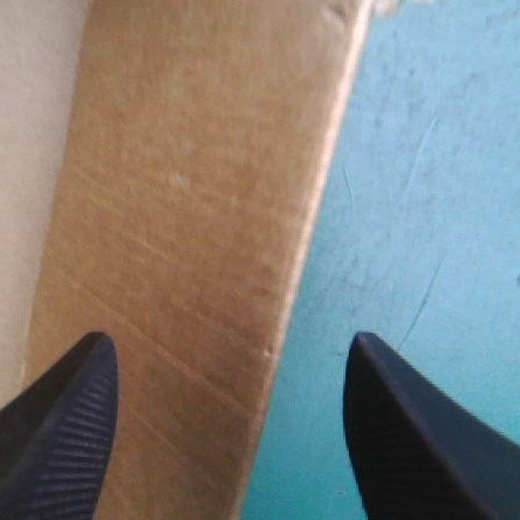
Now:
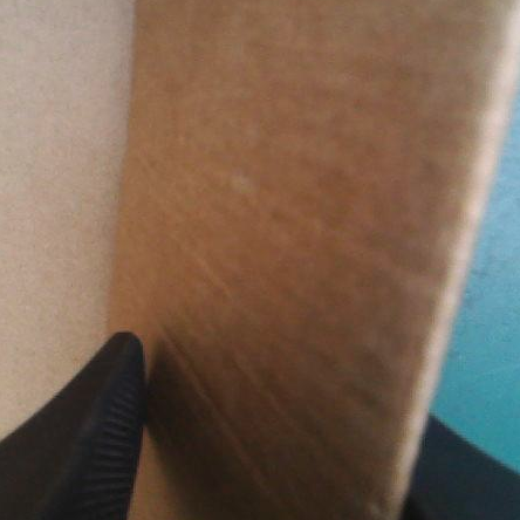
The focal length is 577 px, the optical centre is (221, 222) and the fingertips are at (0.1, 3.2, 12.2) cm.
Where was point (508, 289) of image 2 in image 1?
[381, 302]
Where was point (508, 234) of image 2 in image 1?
[381, 259]
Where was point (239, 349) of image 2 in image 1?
[173, 292]
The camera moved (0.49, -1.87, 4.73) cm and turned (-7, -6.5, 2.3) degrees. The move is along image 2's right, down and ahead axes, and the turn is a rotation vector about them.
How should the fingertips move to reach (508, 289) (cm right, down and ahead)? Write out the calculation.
Match in image 1: (381, 302)
Lens distortion: small
Without the rotation = (381, 302) rotated by (7, 6.5, -2.3) degrees = (454, 225)
Parallax in y = 225 - 289 = -64 px
Pixels from centre = 225 - 222 = 3 px
Depth = (focal length · move down - pixels from centre · move ahead) / parallax = (577 · (-1.87) - 3 · 4.73) / (-64) = (-1078.99 - 14.19) / (-64) = -1093.18 / (-64) = 17.1 cm
Right of the camera = (x - centre x) · depth / focal length = (508 - 221) · 17.1 / 577 = 8.5 cm
Down from the camera = (y - centre y) · depth / focal length = (289 - 222) · 17.1 / 577 = 2.0 cm
From the fingertips = (right, down, depth) - fingertips = (8.5, 2.0, 17.1) - (0.1, 3.2, 12.2) = (8.4, -1.2, 4.9) cm
Between the fingers? no
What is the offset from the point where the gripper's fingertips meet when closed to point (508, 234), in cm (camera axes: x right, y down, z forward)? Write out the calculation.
Match in image 1: (381, 259)
Lens distortion: small
Without the rotation = (381, 259) rotated by (7, 6.5, -2.3) degrees = (454, 180)
Parallax in x = 454 - 508 = -54 px
Pixels from centre = 454 - 221 = 233 px
Depth = (focal length · move right - pixels from centre · move ahead) / parallax = (577 · 0.49 - 233 · 4.73) / (-54) = (282.73 - 1102.09) / (-54) = -819.36 / (-54) = 15.2 cm
Right of the camera = (x - centre x) · depth / focal length = (508 - 221) · 15.2 / 577 = 7.6 cm
Down from the camera = (y - centre y) · depth / focal length = (234 - 222) · 15.2 / 577 = 0.3 cm
From the fingertips = (right, down, depth) - fingertips = (7.6, 0.3, 15.2) - (0.1, 3.2, 12.2) = (7.5, -2.9, 3.0) cm
Between the fingers? no
